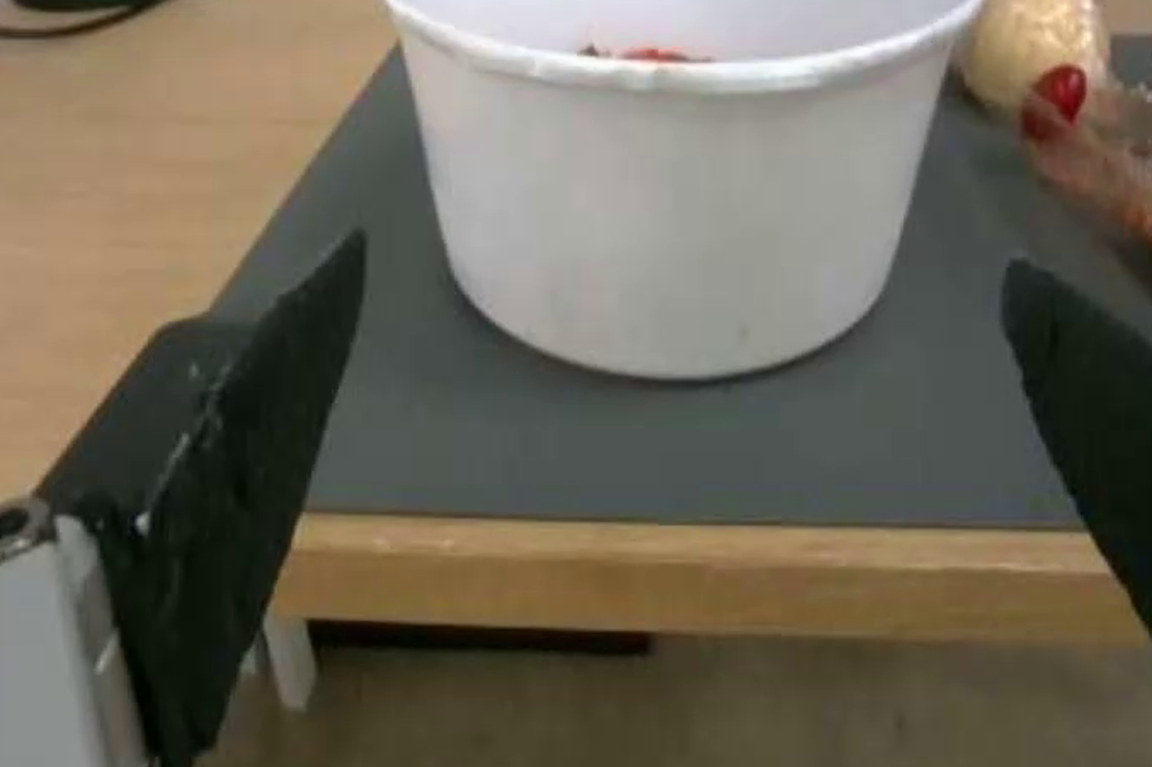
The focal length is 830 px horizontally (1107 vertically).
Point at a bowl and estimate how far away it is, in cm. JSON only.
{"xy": [683, 147], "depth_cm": 23.7}
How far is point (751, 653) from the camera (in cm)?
121.8
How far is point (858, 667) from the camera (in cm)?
120.0
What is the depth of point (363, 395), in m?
0.29
